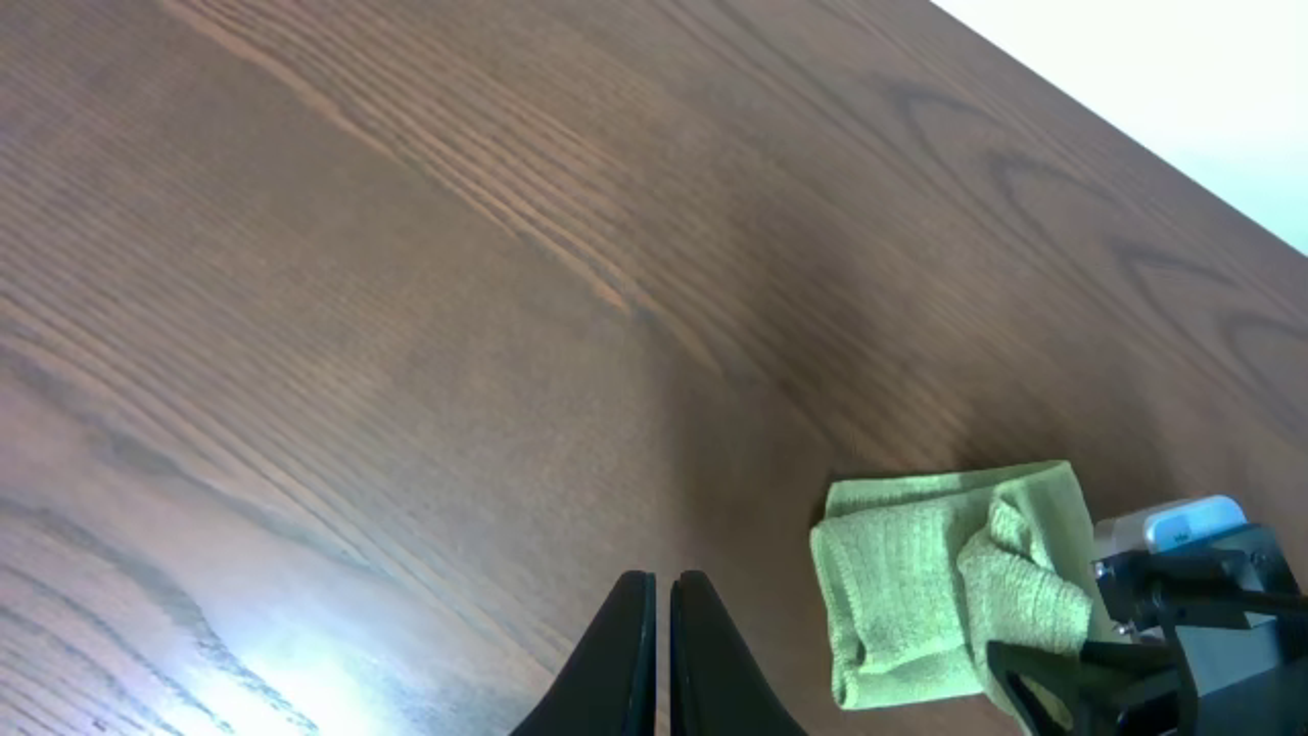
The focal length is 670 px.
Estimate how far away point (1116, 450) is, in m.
0.421
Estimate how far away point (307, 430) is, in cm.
32.7
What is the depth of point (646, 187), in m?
0.404
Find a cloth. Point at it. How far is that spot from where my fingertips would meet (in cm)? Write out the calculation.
Where the fingertips would meet: at (650, 604), depth ≈ 9.5 cm
Cloth: at (951, 553), depth ≈ 36.3 cm
Forward = object depth - fingertip depth = 36.3 - 9.5 = 26.8 cm
Right of the fingertips ≈ 16.2 cm
Down from the fingertips ≈ 6.7 cm
Distance = sqrt(forward^2 + right^2 + down^2) = sqrt(26.8^2 + 16.2^2 + 6.7^2) = 32.0 cm
